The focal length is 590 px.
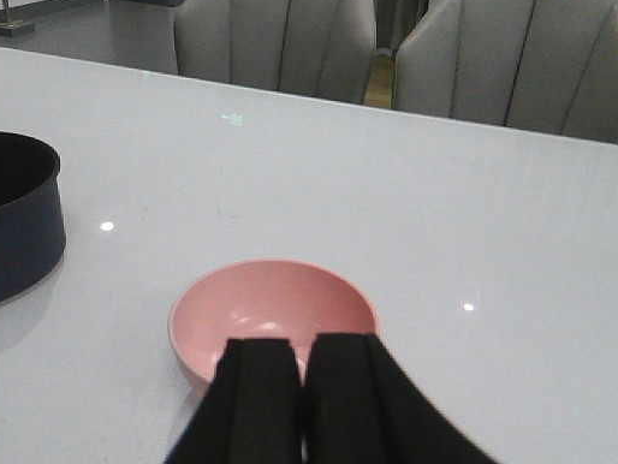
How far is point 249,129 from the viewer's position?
0.809m

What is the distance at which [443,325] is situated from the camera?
48.1 centimetres

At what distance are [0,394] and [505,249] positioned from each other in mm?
451

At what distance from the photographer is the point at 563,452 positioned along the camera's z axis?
0.383 meters

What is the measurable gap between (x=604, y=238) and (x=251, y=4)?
1025 millimetres

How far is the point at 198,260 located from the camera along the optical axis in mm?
534

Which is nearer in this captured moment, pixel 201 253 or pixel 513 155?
pixel 201 253

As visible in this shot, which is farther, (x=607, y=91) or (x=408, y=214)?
(x=607, y=91)

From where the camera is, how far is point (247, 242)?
0.565 meters

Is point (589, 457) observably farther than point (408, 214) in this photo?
No

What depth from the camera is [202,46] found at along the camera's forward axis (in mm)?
1366

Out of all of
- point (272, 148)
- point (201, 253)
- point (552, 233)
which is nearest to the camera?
point (201, 253)

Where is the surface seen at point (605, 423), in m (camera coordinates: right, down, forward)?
(0.196, 0.127, 0.406)

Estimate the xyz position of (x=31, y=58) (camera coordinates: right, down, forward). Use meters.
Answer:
(-0.484, -0.304, 1.020)

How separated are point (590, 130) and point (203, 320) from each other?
1.006 m

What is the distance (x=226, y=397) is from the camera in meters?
0.094

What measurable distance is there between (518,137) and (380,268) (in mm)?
413

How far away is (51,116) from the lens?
0.802 meters

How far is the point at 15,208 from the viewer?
0.431 meters

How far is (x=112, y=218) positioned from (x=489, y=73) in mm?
939

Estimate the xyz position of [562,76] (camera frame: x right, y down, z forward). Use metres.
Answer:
(0.504, -0.311, 1.201)

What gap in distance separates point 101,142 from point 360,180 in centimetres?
32.9

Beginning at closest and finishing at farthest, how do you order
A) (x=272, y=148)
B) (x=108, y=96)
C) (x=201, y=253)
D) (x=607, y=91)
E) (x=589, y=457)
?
(x=589, y=457)
(x=201, y=253)
(x=272, y=148)
(x=108, y=96)
(x=607, y=91)
